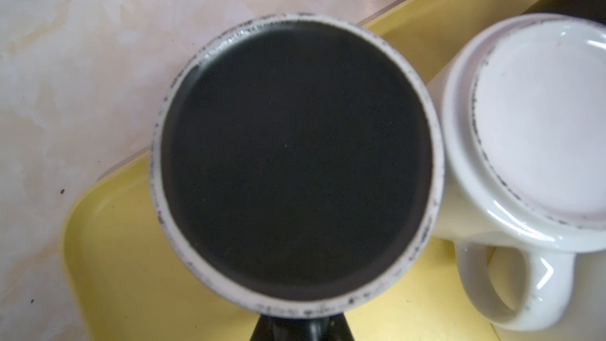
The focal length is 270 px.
How much is the width of the black ceramic mug at (296, 160), in inches? around 3 inches
How far apart, point to point, are the cream mug at (557, 105) and the black ceramic mug at (296, 160), in inches? around 4 inches
Give me the range from the camera to the black ceramic mug at (296, 160). (Unit: inches) around 3 inches
What's the camera depth reading for the cream mug at (557, 105), in inches? around 4 inches
